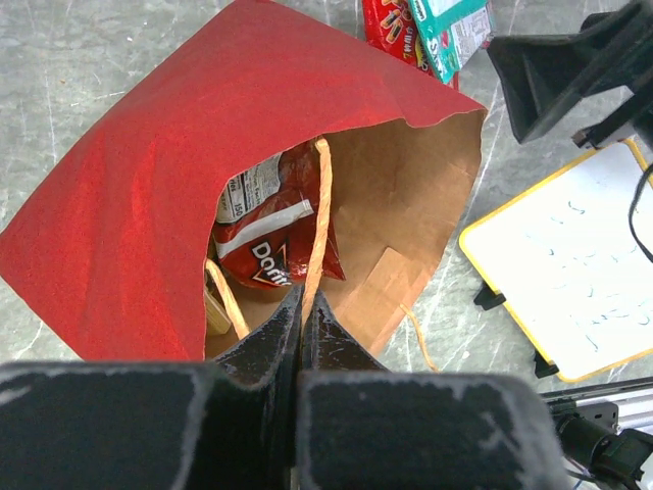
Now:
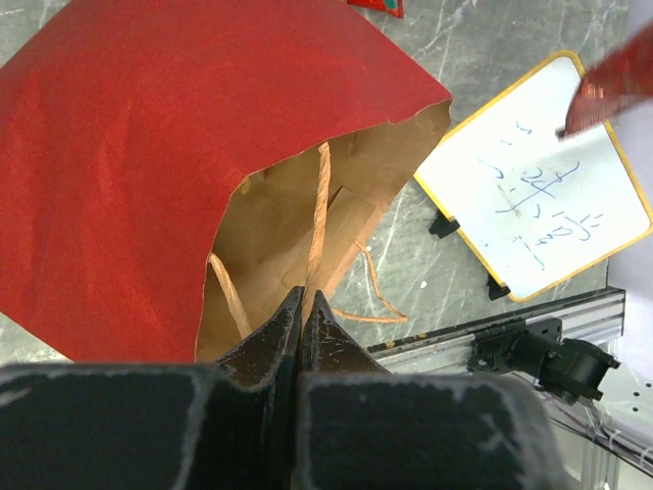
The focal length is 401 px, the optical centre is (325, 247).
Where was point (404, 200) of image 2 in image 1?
[450, 269]
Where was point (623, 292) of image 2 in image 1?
out of view
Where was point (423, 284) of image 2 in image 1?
[466, 354]
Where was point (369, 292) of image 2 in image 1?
[409, 358]
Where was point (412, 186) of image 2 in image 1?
[458, 255]
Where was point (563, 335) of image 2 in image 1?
[620, 422]
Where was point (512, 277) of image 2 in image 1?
[561, 355]
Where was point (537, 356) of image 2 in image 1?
[588, 443]
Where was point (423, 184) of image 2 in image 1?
[469, 255]
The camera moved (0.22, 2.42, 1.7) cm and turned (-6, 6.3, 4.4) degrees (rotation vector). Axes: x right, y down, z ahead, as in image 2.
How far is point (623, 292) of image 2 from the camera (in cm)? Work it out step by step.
Same point in image 1: out of view, so can't triangulate
Estimated depth ≈ 77.0 cm
